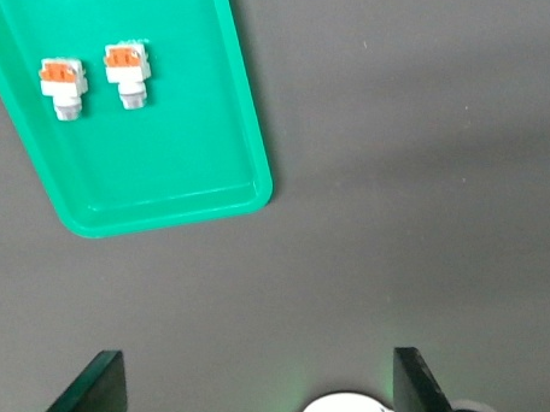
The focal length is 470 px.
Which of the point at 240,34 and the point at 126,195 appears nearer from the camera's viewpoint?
the point at 240,34

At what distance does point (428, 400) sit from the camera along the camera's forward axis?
0.381 feet

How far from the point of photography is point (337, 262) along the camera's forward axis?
1.986ft

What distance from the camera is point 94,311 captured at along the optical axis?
0.67 metres

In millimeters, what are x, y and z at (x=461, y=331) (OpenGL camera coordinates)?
(260, -176, -641)

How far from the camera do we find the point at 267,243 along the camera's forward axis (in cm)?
60.1

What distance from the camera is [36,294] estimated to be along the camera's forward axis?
66.8 cm

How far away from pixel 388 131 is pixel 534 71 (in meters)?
0.16

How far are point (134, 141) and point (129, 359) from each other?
0.35m

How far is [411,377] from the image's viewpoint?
0.419 feet

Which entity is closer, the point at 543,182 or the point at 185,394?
the point at 543,182

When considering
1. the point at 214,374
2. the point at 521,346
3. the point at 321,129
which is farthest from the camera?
the point at 214,374

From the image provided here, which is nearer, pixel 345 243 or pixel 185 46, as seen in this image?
pixel 185 46

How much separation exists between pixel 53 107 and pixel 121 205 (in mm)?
136

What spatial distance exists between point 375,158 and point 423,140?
0.06 meters

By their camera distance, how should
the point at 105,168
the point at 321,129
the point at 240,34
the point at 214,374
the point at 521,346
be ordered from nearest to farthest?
the point at 240,34, the point at 321,129, the point at 105,168, the point at 521,346, the point at 214,374

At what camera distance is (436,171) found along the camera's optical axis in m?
0.54

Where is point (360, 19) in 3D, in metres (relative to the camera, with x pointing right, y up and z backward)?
(0.087, 0.190, -0.472)

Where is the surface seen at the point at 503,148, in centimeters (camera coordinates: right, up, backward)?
(26.0, 6.5, -52.0)

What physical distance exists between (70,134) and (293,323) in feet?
1.24

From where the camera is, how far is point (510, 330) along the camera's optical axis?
2.084ft

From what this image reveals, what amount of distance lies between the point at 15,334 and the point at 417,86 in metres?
0.66

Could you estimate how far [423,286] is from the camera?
0.61m
